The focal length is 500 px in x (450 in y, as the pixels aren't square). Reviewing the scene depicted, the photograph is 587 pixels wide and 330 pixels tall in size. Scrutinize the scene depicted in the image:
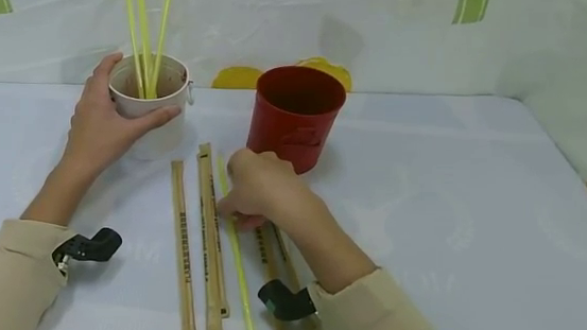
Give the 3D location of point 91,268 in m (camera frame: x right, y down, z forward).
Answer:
(-0.202, 0.119, 0.487)

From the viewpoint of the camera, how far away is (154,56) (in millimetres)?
557

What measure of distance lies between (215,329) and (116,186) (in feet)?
0.697

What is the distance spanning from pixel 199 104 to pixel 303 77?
20.4 centimetres

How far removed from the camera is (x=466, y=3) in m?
0.687

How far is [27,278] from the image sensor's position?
393 millimetres

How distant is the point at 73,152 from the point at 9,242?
4.63 inches

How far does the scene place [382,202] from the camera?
0.623 metres

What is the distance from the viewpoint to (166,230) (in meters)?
0.535

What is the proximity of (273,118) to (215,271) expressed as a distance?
0.188 metres

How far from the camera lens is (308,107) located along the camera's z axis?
55.0 centimetres

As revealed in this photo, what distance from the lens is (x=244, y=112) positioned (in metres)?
0.708

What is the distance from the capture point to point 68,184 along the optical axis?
44.7cm

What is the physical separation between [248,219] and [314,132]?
5.00 inches

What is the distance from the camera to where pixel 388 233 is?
59.9 centimetres

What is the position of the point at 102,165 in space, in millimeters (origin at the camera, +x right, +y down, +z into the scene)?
(-186, 2, 467)

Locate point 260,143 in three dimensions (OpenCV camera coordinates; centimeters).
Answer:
(-3.8, -2.7, 57.8)
